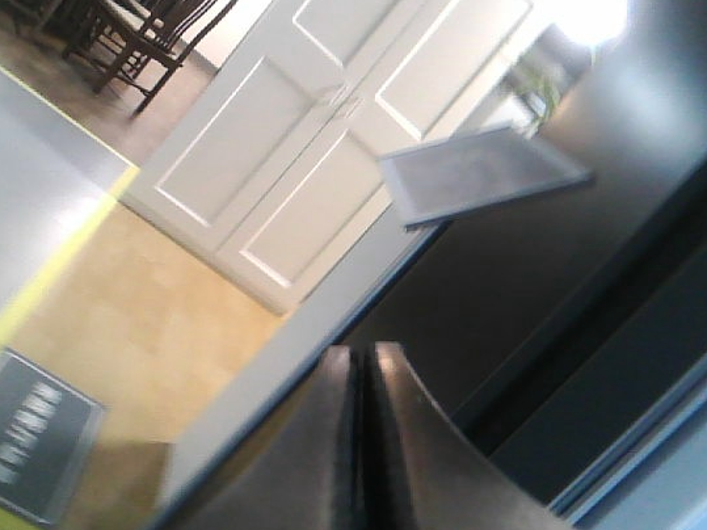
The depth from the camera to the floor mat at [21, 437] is 144 cm.
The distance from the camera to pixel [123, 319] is 212 cm.
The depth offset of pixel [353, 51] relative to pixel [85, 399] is 85 cm.
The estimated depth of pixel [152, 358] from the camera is 204 cm.
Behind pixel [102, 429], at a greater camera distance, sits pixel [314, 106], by 99 cm.
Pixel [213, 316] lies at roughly 256 cm from the camera.
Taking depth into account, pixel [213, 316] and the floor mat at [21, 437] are 114 cm apart.
